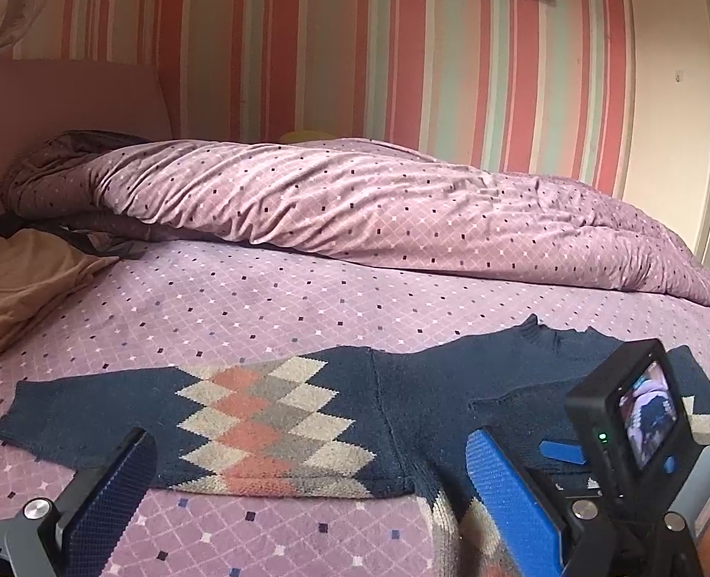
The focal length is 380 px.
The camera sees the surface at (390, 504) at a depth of 0.252 m.
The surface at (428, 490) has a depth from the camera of 0.240 m.
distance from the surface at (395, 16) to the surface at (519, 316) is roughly 1.372 m
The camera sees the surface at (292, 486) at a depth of 0.248 m.
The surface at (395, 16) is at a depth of 1.277 m.
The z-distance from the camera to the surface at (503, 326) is 0.528 m.
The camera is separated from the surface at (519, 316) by 0.563 m.
